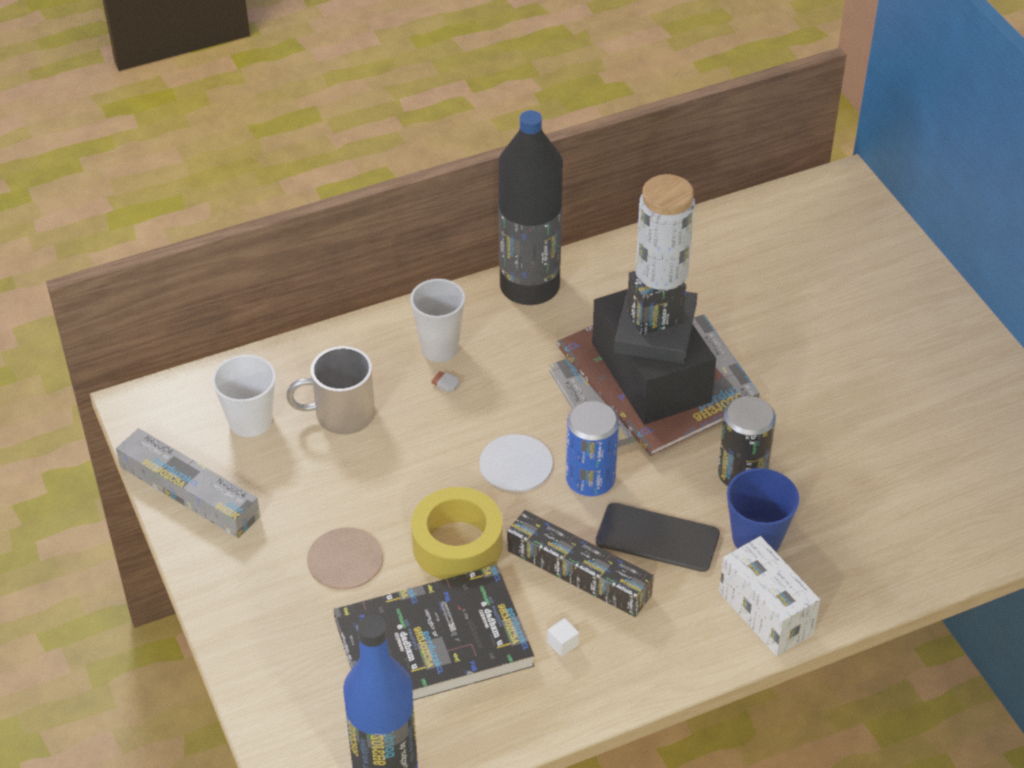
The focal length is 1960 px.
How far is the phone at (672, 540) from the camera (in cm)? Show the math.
Actual span ~ 15.0 cm
Edge pixels: (601, 523), (714, 551)
Span in the image = sqrt((714 - 601)**2 + (551 - 523)**2) = 116 px
Depth = focal length * actual span / span in the image = 1960 * 15.0 / 116 = 253.4 cm
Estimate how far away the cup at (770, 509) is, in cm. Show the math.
Actual span ~ 8.6 cm
Edge pixels: (728, 506), (795, 512)
Span in the image = sqrt((795 - 728)**2 + (512 - 506)**2) = 67 px
Depth = focal length * actual span / span in the image = 1960 * 8.6 / 67 = 251.6 cm
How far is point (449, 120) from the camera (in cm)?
411.3
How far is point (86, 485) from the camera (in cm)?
344.8
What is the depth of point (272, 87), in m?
4.188
